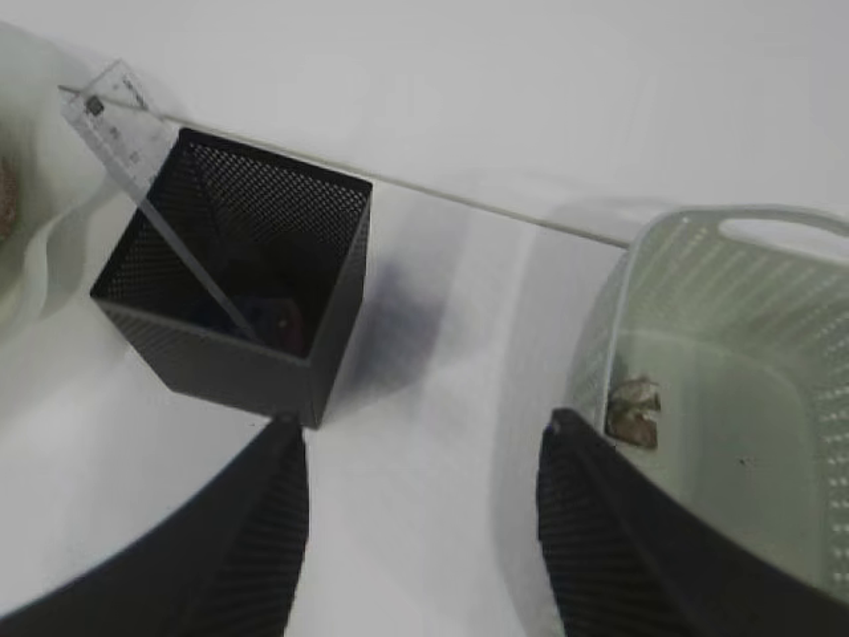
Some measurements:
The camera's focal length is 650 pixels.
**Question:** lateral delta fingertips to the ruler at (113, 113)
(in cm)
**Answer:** 9.4 cm to the left.

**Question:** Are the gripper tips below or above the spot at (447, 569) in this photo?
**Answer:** Above.

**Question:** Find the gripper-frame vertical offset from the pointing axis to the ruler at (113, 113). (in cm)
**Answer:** 3.9 cm up.

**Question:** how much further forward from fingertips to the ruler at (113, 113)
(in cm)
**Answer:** 11.3 cm.

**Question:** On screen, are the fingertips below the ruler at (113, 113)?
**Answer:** Yes.

